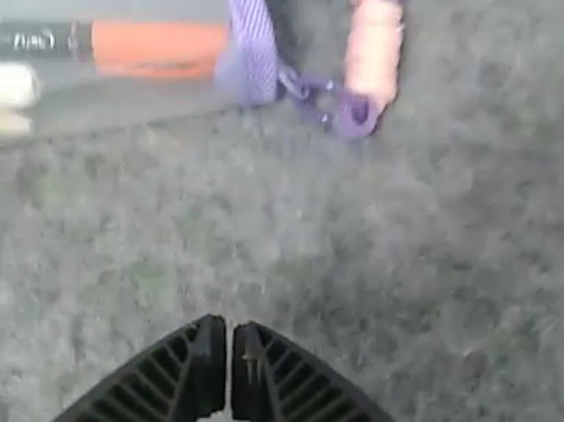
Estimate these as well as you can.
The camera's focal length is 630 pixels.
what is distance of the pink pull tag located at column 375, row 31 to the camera ~19 centimeters
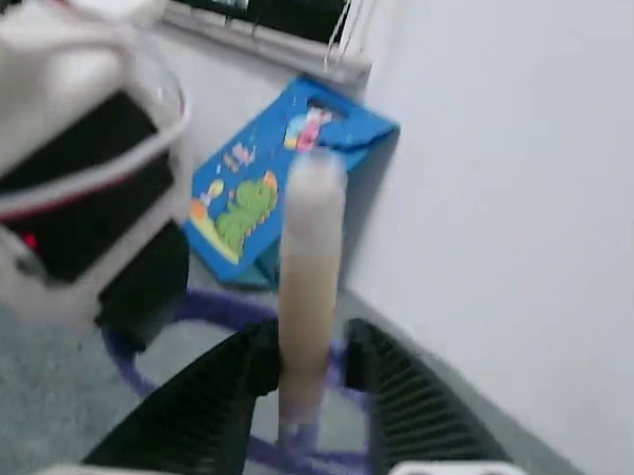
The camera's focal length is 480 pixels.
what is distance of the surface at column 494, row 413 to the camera ~43 centimeters
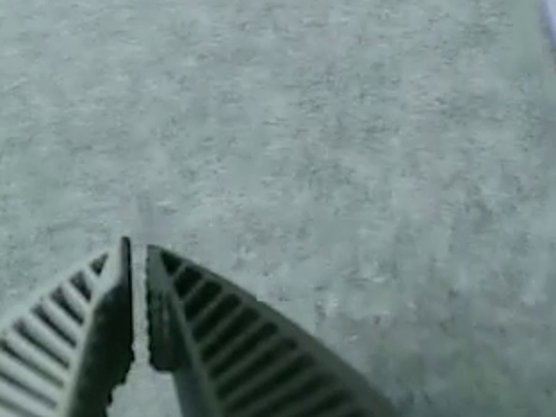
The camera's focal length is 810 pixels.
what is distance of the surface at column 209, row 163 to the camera ~28 centimeters
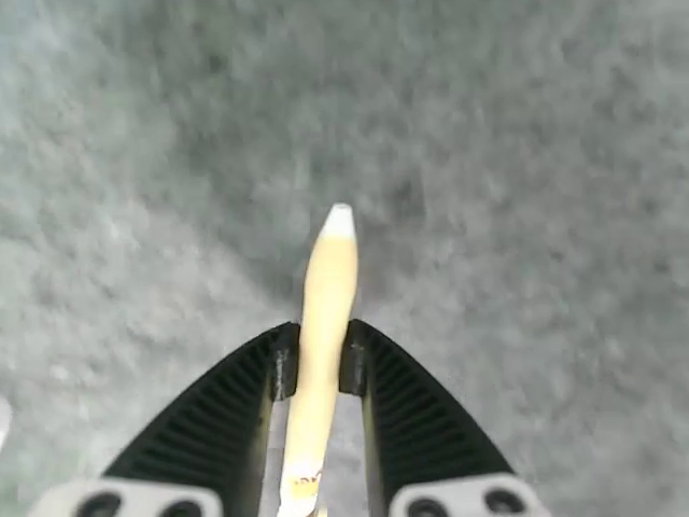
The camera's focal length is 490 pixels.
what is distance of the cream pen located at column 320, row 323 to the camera ~12 centimeters
